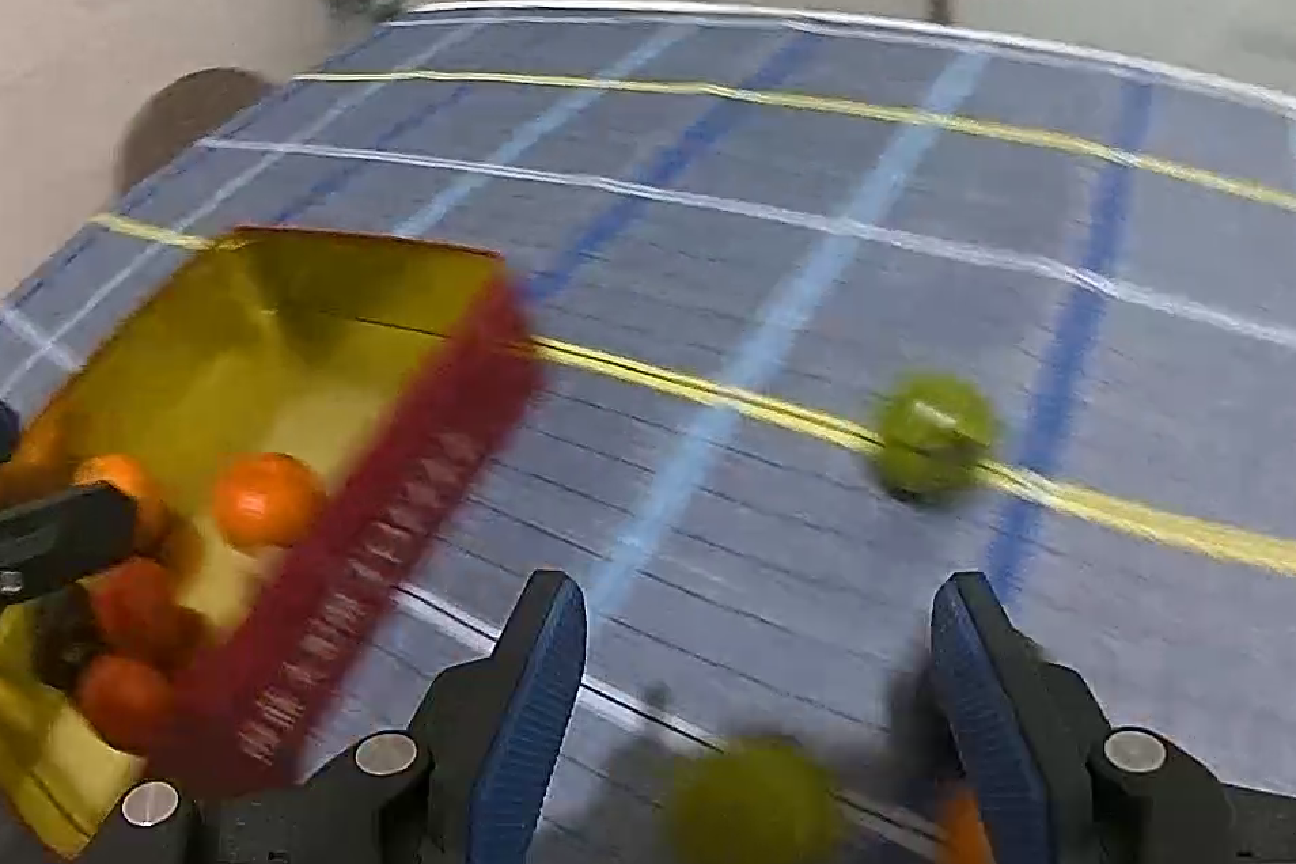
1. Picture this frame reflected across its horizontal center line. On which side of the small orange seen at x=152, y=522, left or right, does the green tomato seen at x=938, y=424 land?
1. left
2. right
2. right
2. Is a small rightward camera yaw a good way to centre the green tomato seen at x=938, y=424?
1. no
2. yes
2. yes
